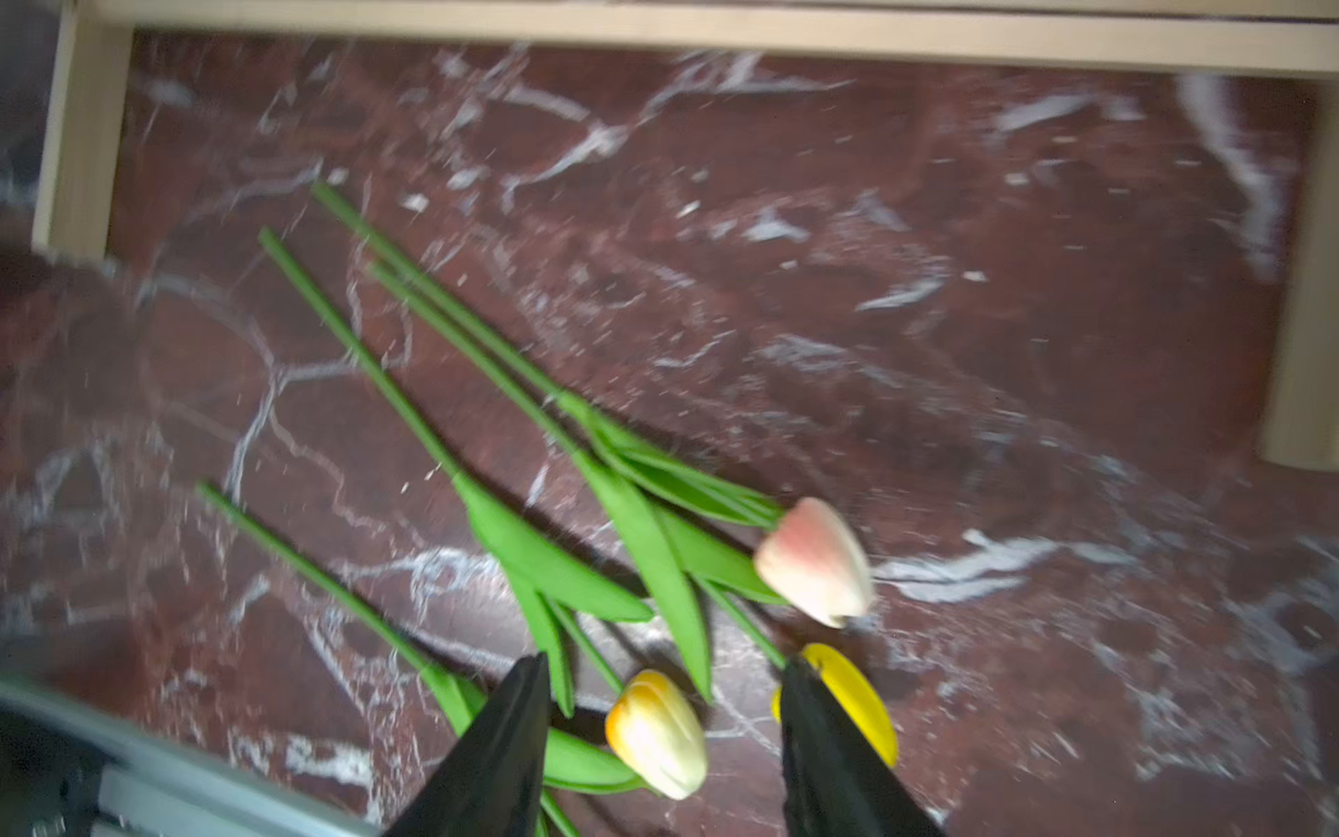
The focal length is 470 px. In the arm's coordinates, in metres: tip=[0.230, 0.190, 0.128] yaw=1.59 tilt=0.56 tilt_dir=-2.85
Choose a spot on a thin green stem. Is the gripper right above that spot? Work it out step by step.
Thin green stem: at (736, 614)
Where the gripper would land: (703, 558)
Offset right in the image ≈ 0.014 m
Offset up in the image ≈ -0.022 m
Image right, in the arm's axes = (cos(yaw), sin(yaw)) = (cos(1.59), sin(1.59)) = (-0.019, 1.000)
Image up, in the arm's axes = (-sin(yaw), cos(yaw)) = (-1.000, -0.019)
Move = offset right × image right + offset up × image up = 0.014 × (-0.019, 1.000) + (-0.022) × (-1.000, -0.019) = (0.022, 0.014) m
New position = tip + move = (0.230, 0.190) + (0.022, 0.014) = (0.252, 0.204) m
Length of the move = √(0.022² + 0.014²) = 0.026 m
Lined up (within 0.02 m)? 0.026 ≥ 0.02, so no
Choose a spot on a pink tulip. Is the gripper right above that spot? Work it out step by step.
Pink tulip: at (811, 562)
Where the gripper would land: (703, 558)
Offset right in the image ≈ 0.042 m
Offset up in the image ≈ 0.004 m
Image right, in the arm's axes = (cos(yaw), sin(yaw)) = (cos(1.59), sin(1.59)) = (-0.019, 1.000)
Image up, in the arm's axes = (-sin(yaw), cos(yaw)) = (-1.000, -0.019)
Move = offset right × image right + offset up × image up = 0.042 × (-0.019, 1.000) + 0.004 × (-1.000, -0.019) = (-0.005, 0.042) m
New position = tip + move = (0.230, 0.190) + (-0.005, 0.042) = (0.225, 0.232) m
Length of the move = √((-0.005)² + 0.042²) = 0.042 m
Lined up (within 0.02 m)? 0.042 ≥ 0.02, so no
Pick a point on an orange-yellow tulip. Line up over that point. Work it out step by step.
Orange-yellow tulip: at (653, 730)
Where the gripper would land: (703, 558)
Offset right in the image ≈ -0.019 m
Offset up in the image ≈ -0.062 m
Image right, in the arm's axes = (cos(yaw), sin(yaw)) = (cos(1.59), sin(1.59)) = (-0.019, 1.000)
Image up, in the arm's axes = (-sin(yaw), cos(yaw)) = (-1.000, -0.019)
Move = offset right × image right + offset up × image up = -0.019 × (-0.019, 1.000) + (-0.062) × (-1.000, -0.019) = (0.062, -0.018) m
New position = tip + move = (0.230, 0.190) + (0.062, -0.018) = (0.292, 0.172) m
Length of the move = √(0.062² + (-0.018)²) = 0.065 m
Lined up already (within 0.02 m)? 0.065 ≥ 0.02, so no
